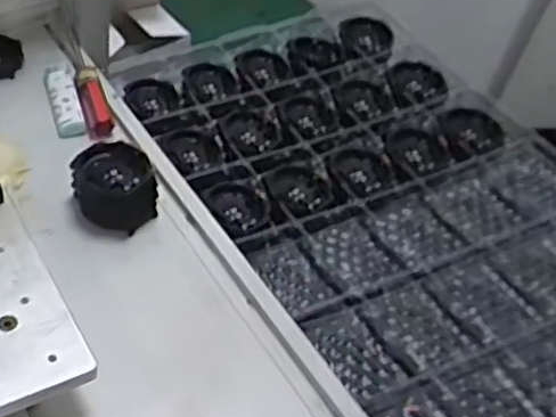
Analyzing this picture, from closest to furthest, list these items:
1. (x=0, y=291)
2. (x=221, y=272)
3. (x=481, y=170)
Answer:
(x=0, y=291) → (x=221, y=272) → (x=481, y=170)

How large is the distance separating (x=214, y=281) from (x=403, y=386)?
13.4 centimetres

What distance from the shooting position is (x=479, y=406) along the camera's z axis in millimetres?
484

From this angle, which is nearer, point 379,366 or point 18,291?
point 18,291

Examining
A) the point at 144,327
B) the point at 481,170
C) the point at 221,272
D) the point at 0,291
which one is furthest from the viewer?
the point at 481,170

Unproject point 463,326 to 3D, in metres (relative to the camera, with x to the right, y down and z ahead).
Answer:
(0.117, 0.079, 0.532)

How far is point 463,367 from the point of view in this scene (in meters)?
0.508

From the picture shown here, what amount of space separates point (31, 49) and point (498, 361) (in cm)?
42.9

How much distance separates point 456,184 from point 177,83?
0.244m

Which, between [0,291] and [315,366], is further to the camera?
[315,366]

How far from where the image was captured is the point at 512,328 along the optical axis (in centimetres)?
53.5

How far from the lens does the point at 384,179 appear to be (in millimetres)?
617

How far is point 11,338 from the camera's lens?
354 millimetres

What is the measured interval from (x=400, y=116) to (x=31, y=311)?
408 mm

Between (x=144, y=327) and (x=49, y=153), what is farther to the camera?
(x=49, y=153)

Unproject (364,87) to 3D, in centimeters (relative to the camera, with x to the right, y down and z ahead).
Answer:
(7.1, -10.9, 69.5)

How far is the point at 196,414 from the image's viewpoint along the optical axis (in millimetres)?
394

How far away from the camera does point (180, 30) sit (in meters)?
0.803

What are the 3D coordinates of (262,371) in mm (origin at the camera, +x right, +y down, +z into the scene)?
(-11, 93, 422)

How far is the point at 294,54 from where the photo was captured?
0.687 m

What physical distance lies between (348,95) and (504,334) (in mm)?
252

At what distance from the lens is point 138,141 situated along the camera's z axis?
53.4cm

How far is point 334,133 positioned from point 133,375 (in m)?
0.323
